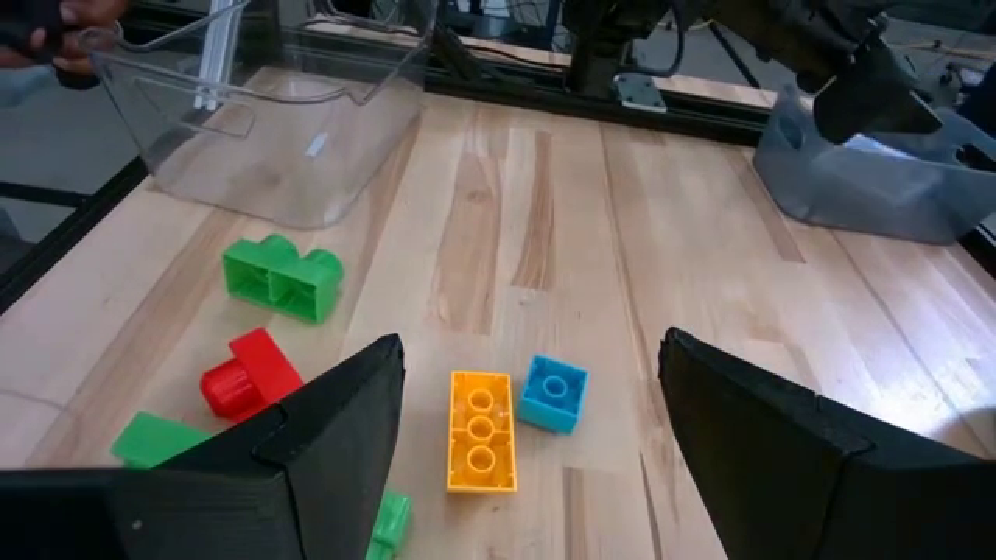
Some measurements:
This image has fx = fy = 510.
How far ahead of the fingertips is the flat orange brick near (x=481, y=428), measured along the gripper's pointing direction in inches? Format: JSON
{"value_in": 4.6}
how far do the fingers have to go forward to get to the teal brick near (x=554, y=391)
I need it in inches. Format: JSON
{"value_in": 5.7}
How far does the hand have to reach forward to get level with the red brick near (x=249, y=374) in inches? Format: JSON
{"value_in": 4.6}
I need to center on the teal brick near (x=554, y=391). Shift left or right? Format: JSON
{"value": "right"}
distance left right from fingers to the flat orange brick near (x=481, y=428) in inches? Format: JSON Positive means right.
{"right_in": -0.7}
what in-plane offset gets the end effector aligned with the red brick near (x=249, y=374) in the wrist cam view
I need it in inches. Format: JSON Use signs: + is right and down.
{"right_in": -5.1, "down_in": 3.0}
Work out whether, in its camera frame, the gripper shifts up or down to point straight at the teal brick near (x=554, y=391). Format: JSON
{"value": "down"}
